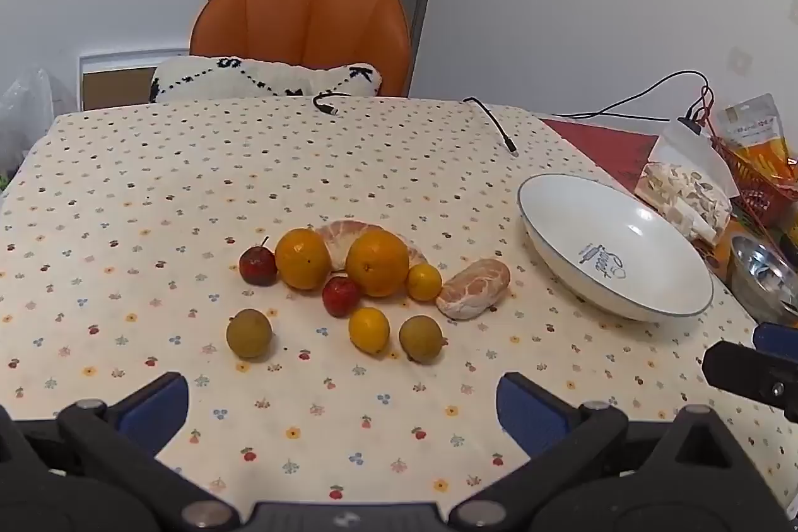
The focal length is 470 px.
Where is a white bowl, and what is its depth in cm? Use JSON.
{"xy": [610, 249], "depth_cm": 40.5}
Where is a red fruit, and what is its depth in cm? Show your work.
Location: (341, 295)
Edge pixels: (326, 309), (353, 282)
Size in pixels = √((353 − 326)² + (309 − 282)²) = 38 px
True size ≈ 2.4 cm
Distance from the camera = focal length × true size ÷ size in pixels = 470 × 2.4 ÷ 38 = 29.7 cm
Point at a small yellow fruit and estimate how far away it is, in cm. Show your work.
Location: (369, 326)
Edge pixels: (369, 307), (369, 353)
Size in pixels = 353 − 307 = 46 px
True size ≈ 2.7 cm
Distance from the camera = focal length × true size ÷ size in pixels = 470 × 2.7 ÷ 46 = 27.6 cm
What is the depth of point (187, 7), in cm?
146.4
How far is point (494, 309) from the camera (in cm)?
32.5
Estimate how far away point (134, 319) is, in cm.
26.8
